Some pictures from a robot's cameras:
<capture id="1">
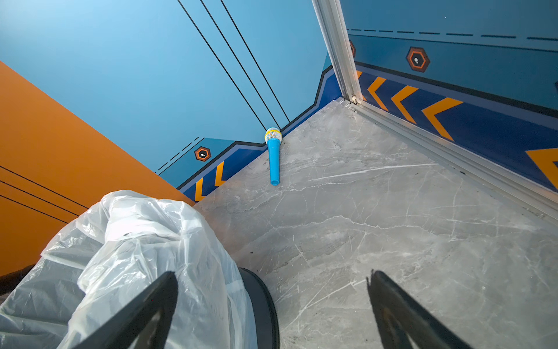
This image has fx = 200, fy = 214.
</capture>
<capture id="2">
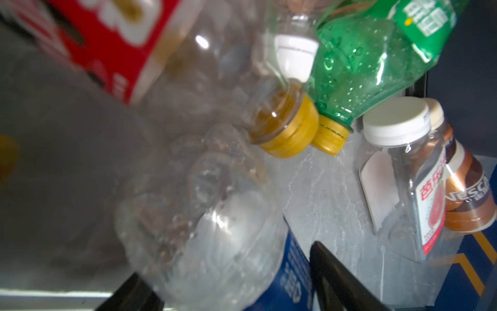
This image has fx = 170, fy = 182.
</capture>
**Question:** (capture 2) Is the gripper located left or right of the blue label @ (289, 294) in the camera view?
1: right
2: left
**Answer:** 2

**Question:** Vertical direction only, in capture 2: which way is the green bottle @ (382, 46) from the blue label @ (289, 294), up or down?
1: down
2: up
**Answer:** 2

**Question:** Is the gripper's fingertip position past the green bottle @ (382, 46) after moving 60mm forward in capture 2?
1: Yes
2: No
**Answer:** 1

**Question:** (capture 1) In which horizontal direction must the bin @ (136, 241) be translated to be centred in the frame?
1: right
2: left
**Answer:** 1

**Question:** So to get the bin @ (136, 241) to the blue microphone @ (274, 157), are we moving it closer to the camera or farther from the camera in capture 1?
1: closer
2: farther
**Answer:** 2

